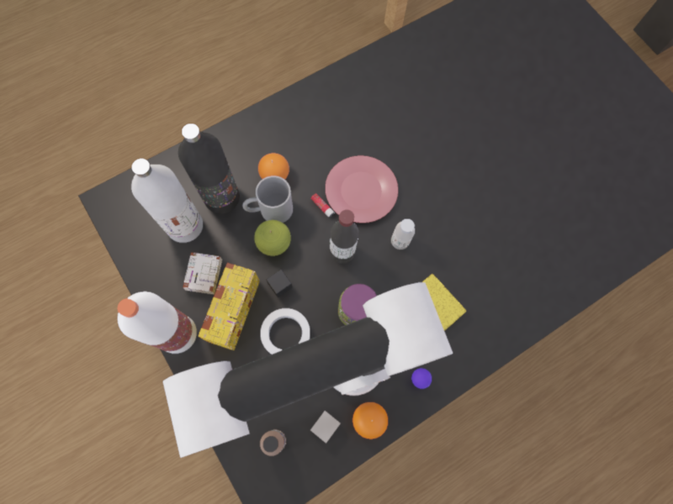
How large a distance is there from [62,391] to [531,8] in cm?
192.0

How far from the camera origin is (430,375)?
110.8 centimetres

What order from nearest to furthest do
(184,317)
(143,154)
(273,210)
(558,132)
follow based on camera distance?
1. (184,317)
2. (273,210)
3. (558,132)
4. (143,154)

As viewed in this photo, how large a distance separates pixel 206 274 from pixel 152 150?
3.511ft

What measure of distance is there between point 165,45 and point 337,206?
4.653 feet

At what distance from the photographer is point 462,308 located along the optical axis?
1.163 m

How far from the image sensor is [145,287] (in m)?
1.183

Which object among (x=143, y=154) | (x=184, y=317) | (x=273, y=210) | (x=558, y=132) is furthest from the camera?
(x=143, y=154)

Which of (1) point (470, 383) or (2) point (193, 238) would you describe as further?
(2) point (193, 238)

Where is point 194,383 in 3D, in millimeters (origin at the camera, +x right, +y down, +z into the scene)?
(-198, 184, 714)

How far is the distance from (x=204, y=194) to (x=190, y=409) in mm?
561

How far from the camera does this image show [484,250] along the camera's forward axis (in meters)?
1.232

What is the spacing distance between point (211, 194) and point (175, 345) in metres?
0.334

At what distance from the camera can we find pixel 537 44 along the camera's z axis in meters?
1.413

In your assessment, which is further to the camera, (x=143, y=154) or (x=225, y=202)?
(x=143, y=154)

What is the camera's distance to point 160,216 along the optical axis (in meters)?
1.053

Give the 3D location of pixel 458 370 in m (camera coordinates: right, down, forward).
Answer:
(0.275, 0.265, 1.147)

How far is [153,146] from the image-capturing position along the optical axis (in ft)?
6.691

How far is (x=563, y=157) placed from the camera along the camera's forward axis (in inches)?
51.66

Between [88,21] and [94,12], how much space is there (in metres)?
0.053

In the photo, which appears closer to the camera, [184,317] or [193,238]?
[184,317]

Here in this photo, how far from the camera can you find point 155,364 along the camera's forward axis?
1791mm

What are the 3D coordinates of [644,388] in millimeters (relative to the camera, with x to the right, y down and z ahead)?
(1092, 484, 1811)
